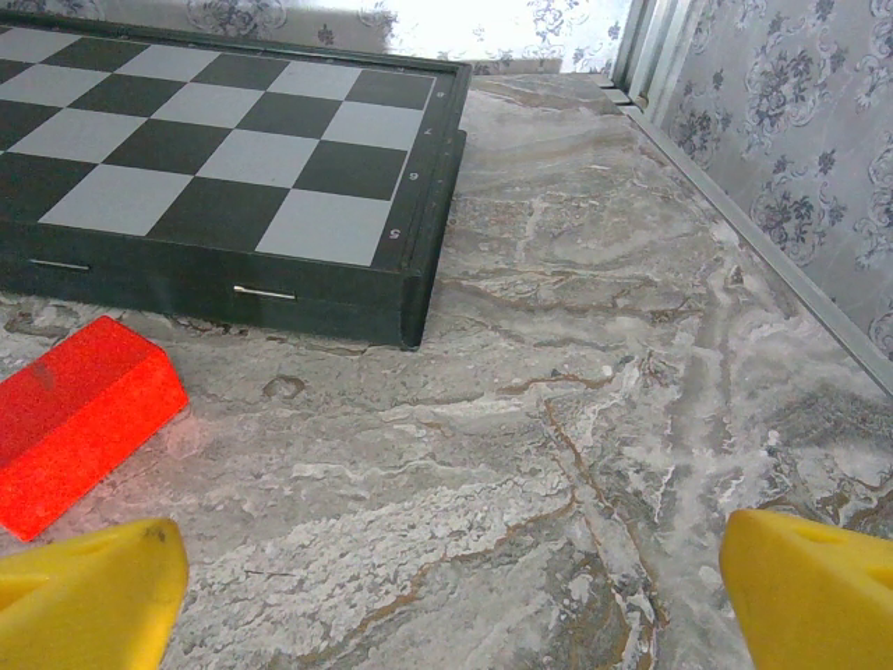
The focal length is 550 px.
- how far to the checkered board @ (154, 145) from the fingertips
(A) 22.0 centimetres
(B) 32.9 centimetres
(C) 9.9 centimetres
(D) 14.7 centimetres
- A
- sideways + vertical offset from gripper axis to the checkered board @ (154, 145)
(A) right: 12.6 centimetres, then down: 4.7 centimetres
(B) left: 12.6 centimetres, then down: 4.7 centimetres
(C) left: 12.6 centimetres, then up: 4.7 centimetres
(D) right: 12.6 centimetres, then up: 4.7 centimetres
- C
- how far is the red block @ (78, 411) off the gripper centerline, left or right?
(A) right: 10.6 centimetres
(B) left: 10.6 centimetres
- B
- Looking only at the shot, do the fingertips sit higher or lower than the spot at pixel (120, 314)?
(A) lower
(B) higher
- A
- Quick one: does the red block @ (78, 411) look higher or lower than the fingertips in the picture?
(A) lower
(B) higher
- B
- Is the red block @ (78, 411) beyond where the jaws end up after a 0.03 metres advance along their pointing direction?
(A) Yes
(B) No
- A
